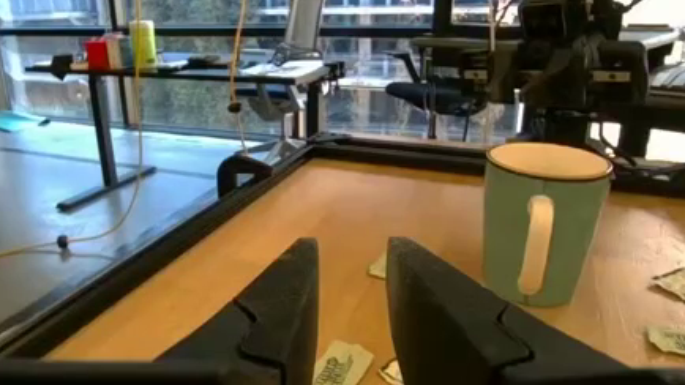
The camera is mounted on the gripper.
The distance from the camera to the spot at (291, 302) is 7.4 cm.
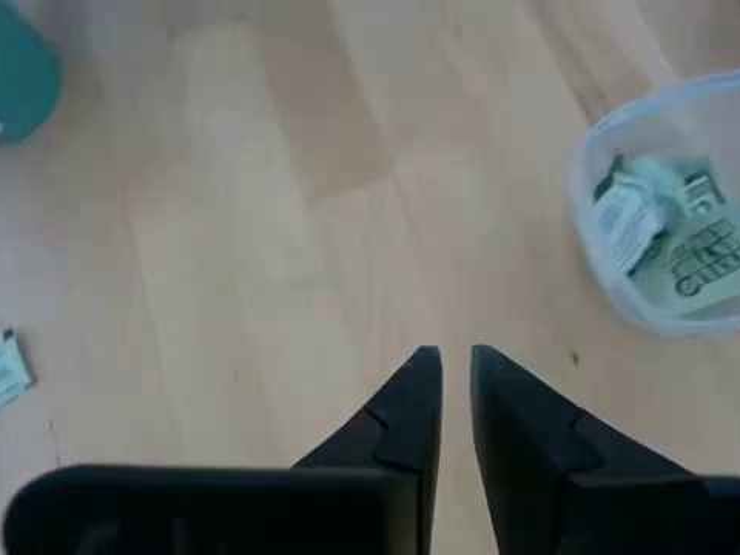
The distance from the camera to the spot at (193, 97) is 28.7 cm.
